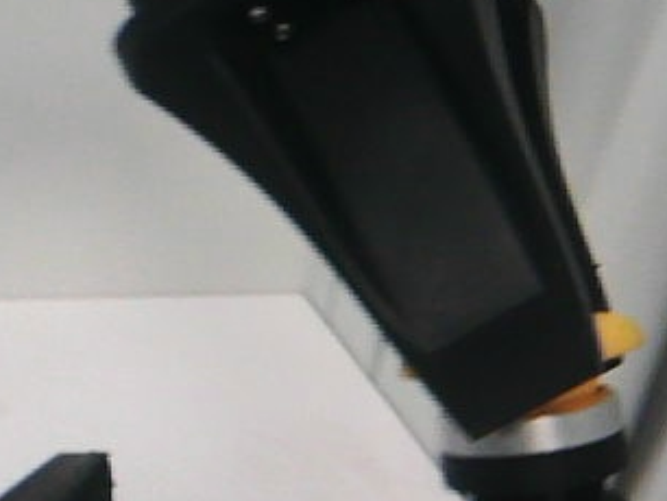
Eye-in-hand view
nearest pick (the spot at pixel (x=110, y=369), the spot at pixel (x=489, y=38)) = spot at pixel (x=489, y=38)
the spot at pixel (x=205, y=327) camera depth (centimeters) = 94.4
closer to viewer the spot at pixel (x=665, y=27) vs the spot at pixel (x=260, y=175) = spot at pixel (x=260, y=175)
the spot at pixel (x=312, y=303) observed depth (centimeters) = 101.6
depth of the spot at pixel (x=308, y=277) (centimeters) = 102.0
the spot at pixel (x=110, y=369) to the spot at pixel (x=489, y=38) straight line (centimeters) = 75.3
point-to-point distance the spot at pixel (x=260, y=175)–the spot at pixel (x=308, y=277) (centimeters) = 87.8
